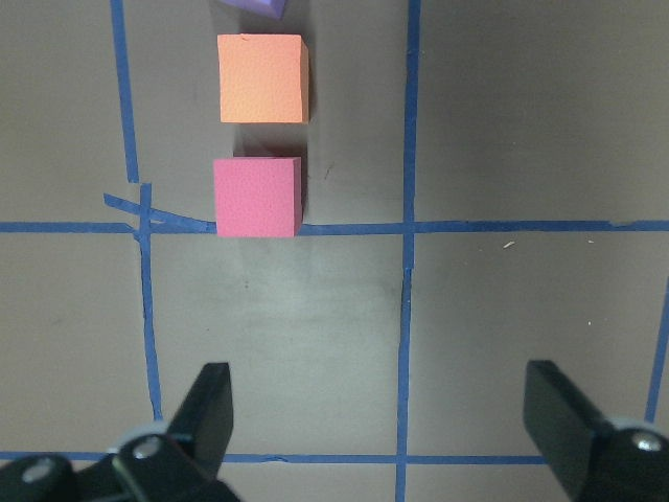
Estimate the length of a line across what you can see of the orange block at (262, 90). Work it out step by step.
True size ≈ 5.9 cm
Edges: (262, 35), (262, 121)
Size in pixels = 121 − 35 = 86 px
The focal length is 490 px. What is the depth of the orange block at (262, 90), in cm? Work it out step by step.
Distance from the camera = focal length × true size ÷ size in pixels = 490 × 5.9 ÷ 86 = 33.6 cm
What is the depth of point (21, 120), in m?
0.42
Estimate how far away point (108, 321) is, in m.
0.46
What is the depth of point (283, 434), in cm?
48.6
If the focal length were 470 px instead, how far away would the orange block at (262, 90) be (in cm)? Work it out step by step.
Distance from the camera = focal length × true size ÷ size in pixels = 470 × 5.9 ÷ 86 = 32.2 cm
